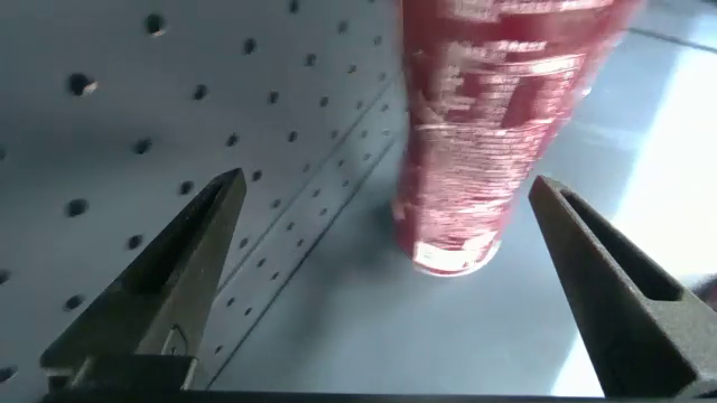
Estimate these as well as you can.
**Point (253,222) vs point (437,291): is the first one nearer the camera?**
Yep

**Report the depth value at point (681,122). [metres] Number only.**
0.279

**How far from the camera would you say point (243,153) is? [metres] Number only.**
0.147

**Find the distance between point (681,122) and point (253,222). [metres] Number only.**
0.318

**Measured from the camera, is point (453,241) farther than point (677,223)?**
Nope

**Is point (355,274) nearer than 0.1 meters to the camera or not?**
Nope

